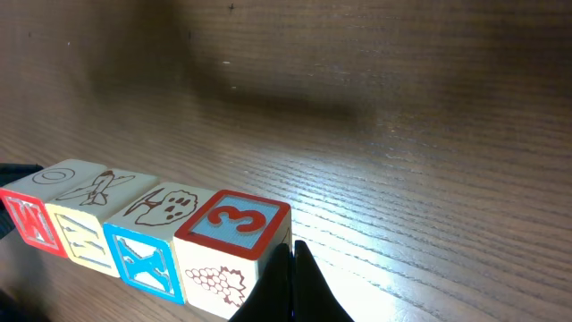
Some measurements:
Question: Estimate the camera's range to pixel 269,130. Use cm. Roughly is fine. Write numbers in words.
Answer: Nineteen centimetres

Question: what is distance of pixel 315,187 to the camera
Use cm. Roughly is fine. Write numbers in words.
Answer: Eighteen centimetres

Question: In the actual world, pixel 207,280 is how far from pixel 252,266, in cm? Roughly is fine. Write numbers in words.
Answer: Two centimetres

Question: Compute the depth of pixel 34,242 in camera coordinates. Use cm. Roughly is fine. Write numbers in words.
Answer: Thirteen centimetres

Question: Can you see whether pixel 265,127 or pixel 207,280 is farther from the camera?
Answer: Pixel 265,127

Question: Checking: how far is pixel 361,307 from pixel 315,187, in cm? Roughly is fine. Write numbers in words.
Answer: Eight centimetres

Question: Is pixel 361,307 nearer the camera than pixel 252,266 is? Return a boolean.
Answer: False

